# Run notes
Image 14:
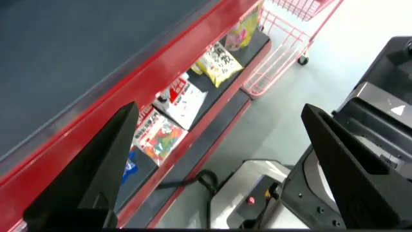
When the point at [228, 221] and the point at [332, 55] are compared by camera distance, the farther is the point at [332, 55].
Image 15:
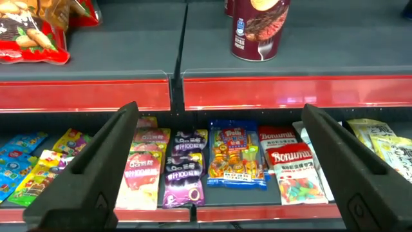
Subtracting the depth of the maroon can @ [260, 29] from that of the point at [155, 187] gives 13.9 in.
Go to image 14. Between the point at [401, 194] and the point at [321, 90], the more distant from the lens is the point at [321, 90].
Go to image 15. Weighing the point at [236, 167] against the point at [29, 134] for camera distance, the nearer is the point at [236, 167].
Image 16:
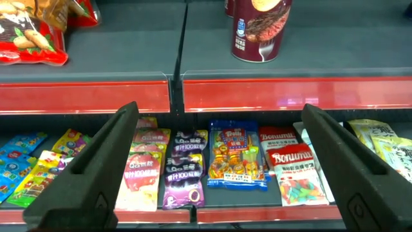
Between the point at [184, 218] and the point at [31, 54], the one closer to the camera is the point at [31, 54].
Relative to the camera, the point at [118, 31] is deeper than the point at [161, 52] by 2.6 in.
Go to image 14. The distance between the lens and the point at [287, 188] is 12.8 in.
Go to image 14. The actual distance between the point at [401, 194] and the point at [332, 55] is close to 71.4 in.
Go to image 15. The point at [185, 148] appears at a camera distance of 26.5 in.
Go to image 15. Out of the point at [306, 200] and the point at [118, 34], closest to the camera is the point at [118, 34].
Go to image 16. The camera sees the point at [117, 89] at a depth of 10.5 in.
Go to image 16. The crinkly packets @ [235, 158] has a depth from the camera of 24.6 in.
